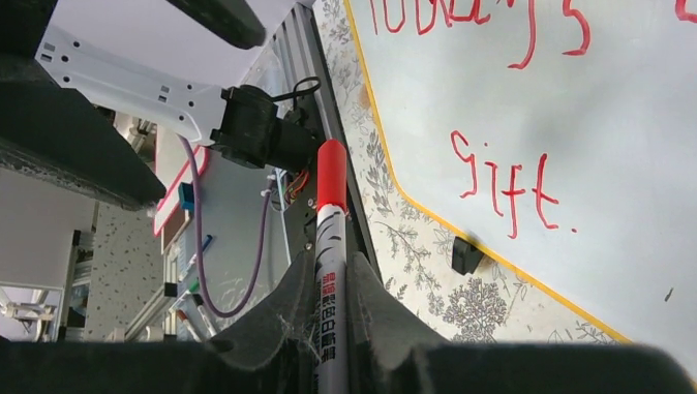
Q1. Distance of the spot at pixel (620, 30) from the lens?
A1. roughly 17.2 cm

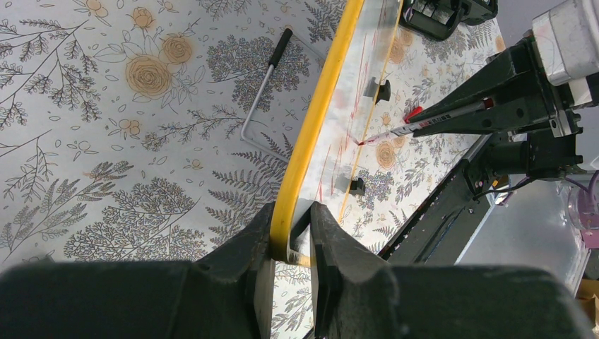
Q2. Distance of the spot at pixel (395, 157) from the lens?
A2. roughly 46.7 cm

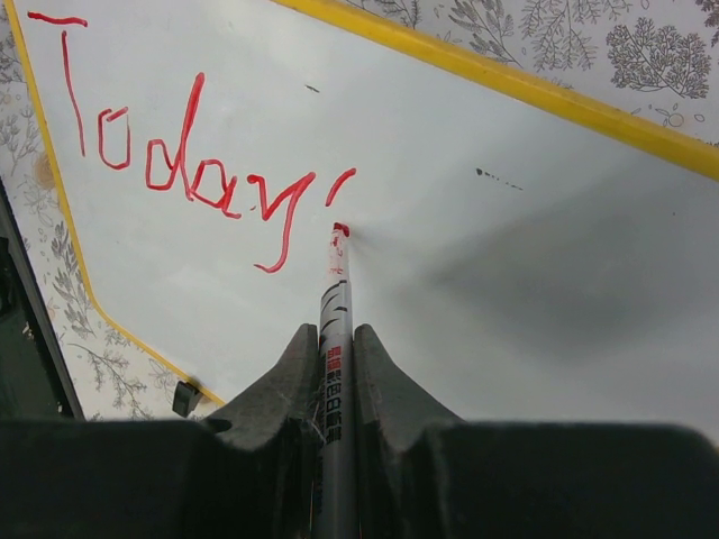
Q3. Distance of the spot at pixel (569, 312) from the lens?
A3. roughly 16.3 cm

